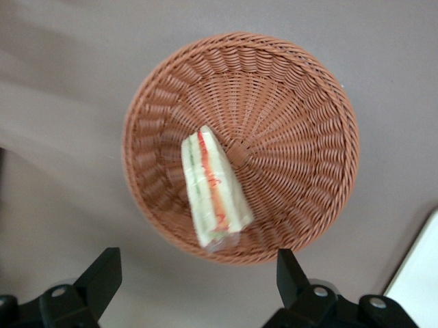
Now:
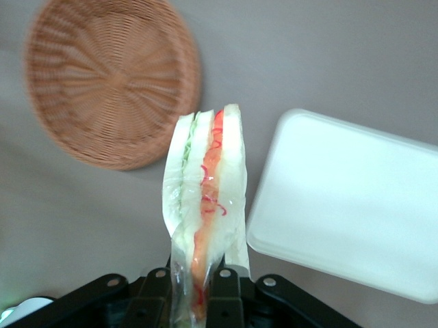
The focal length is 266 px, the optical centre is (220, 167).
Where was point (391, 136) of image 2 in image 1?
out of view
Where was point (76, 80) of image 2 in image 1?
[179, 149]
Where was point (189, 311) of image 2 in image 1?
moved
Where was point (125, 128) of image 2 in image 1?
hidden
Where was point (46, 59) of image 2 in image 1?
[149, 126]
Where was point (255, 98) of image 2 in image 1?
[401, 184]
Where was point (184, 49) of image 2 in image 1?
[341, 134]
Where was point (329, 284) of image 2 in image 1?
out of view
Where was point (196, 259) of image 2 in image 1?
moved
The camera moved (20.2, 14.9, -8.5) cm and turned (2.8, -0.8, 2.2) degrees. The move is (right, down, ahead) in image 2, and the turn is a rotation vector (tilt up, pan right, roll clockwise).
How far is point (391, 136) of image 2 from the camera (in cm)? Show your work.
Same point in image 1: out of view, so can't triangulate
Depth ≈ 43.9 cm
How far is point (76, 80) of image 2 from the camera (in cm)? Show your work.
Same point in image 1: (179, 149)
Lens distortion: small
Without the rotation = (179, 149) rotated by (-2.8, 0.8, -2.2) degrees = (182, 164)
Disparity in x = 182 − 76 = 106 px
Pixels from centre = 182 − 220 = -38 px
Depth = (focal length × move right − pixels from centre × move ahead) / disparity = (266 × 20.2 − (-38) × (-8.5)) / 106 = (5373.2 − 323) / 106 = 5050.2 / 106 = 47.6 cm
